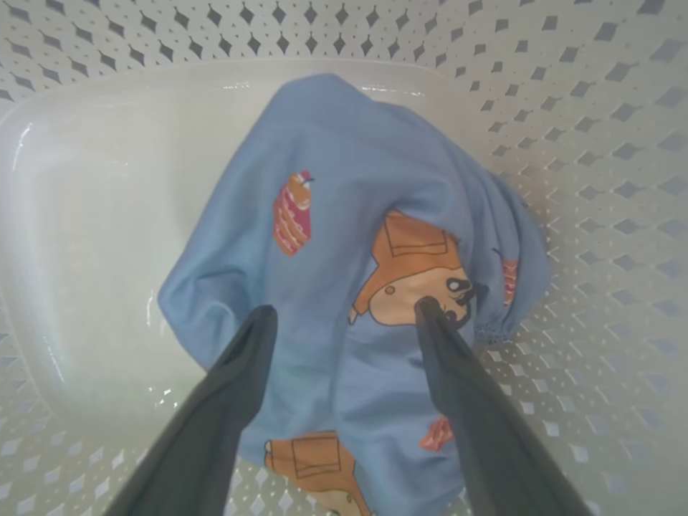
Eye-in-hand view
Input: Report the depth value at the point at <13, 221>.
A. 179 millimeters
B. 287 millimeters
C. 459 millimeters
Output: A
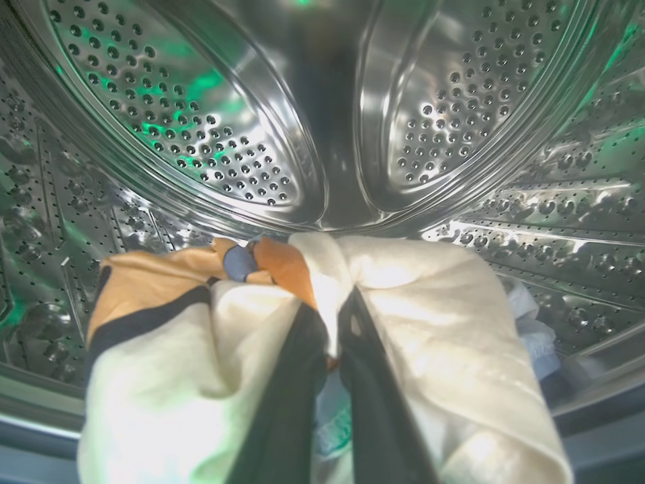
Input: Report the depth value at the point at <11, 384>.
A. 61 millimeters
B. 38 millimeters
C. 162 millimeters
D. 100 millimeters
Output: C
